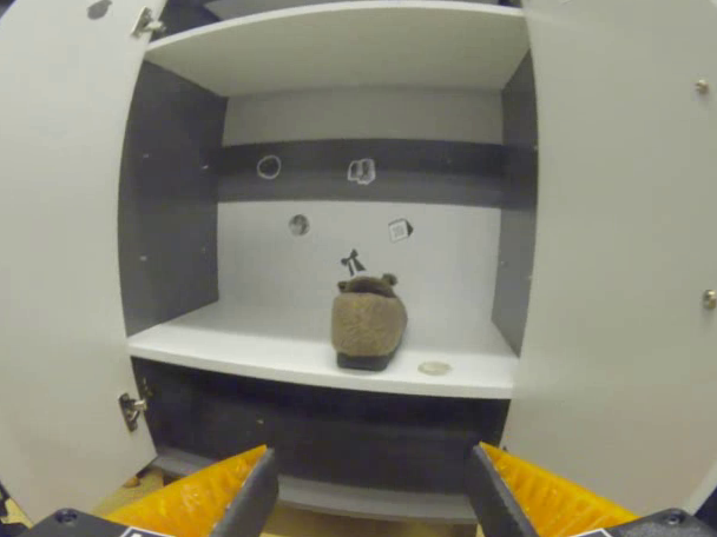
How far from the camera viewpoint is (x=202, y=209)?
625 mm

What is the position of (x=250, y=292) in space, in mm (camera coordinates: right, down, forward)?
(-202, 48, 687)

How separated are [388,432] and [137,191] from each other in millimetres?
539

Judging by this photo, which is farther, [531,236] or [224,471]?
[531,236]

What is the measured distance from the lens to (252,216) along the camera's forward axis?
0.668 metres

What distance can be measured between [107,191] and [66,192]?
0.224 ft

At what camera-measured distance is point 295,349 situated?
43.3 centimetres

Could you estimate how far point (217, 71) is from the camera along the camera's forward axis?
504mm

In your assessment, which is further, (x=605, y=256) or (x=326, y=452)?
(x=326, y=452)

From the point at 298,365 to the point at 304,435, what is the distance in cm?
20.7

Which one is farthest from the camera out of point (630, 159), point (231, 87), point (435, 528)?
point (231, 87)

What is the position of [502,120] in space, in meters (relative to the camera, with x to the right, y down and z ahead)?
(0.233, -0.284, 0.550)

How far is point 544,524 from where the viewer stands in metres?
0.071

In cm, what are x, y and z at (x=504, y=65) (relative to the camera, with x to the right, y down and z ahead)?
(20.0, -33.7, 43.8)

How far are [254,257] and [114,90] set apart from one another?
42.3 cm

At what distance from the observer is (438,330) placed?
21.33 inches

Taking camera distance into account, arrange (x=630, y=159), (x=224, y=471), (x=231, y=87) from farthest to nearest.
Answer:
(x=231, y=87) > (x=630, y=159) > (x=224, y=471)

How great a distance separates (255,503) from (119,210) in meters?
0.444

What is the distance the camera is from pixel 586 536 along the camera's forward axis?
5.5 cm

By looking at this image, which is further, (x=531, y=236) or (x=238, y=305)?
(x=238, y=305)

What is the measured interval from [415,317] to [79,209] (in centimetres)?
52.8

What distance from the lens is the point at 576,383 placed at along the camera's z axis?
0.221m

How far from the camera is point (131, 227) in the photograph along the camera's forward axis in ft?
1.430
